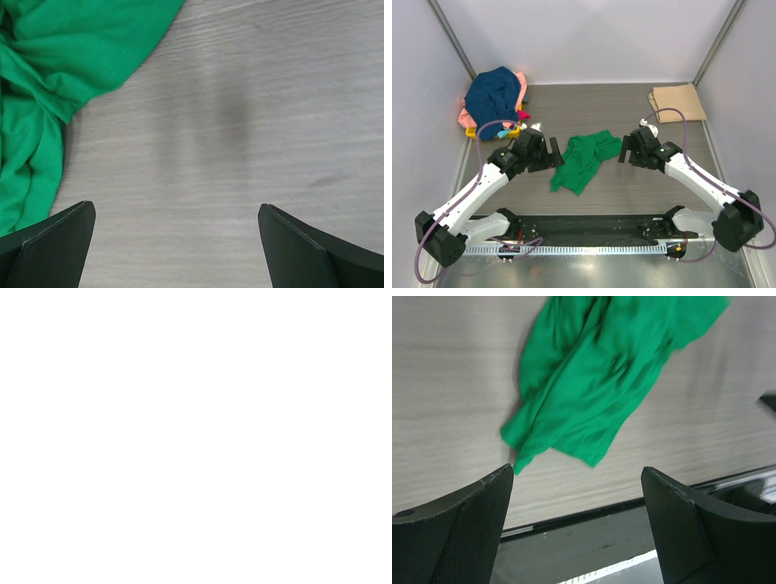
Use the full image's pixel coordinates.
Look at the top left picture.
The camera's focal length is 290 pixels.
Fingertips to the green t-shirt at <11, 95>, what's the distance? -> 18 cm
